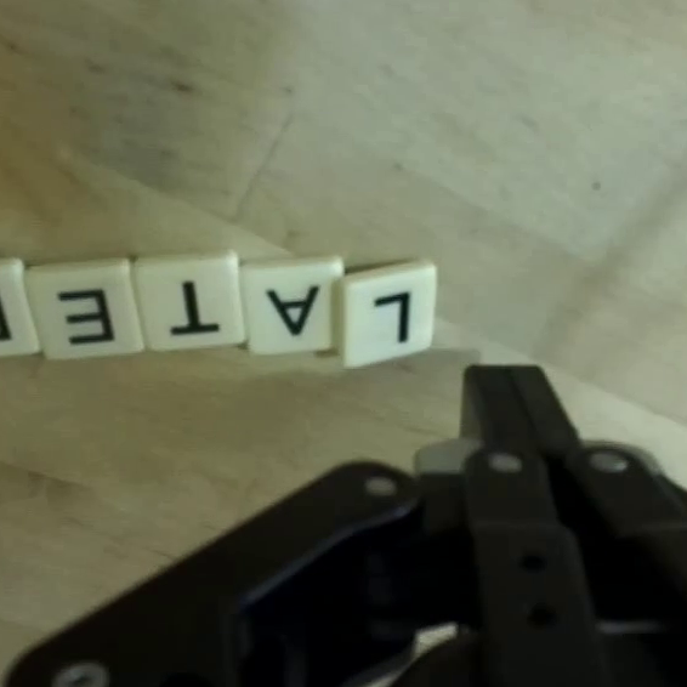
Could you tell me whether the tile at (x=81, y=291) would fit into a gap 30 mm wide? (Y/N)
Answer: Y
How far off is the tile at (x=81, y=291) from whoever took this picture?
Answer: 6.2 in
